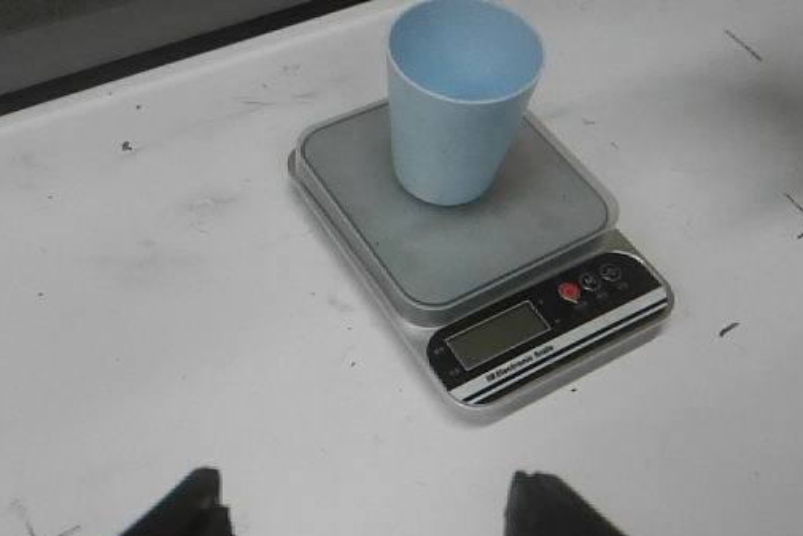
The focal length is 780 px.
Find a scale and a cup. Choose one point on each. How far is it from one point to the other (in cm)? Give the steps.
Scale: pixel (514, 290), depth ≈ 41.8 cm
Cup: pixel (465, 59), depth ≈ 41.0 cm
Difference across the image ≈ 12.3 cm
Depth difference = 41.8 − 41.0 = 0.8 cm
Straight-line distance = √(difference across the image² + depth difference²) = √(12.3² + 0.8²) = 12.3 cm
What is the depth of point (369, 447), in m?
0.39
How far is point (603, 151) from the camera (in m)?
0.51
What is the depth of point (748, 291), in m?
0.46
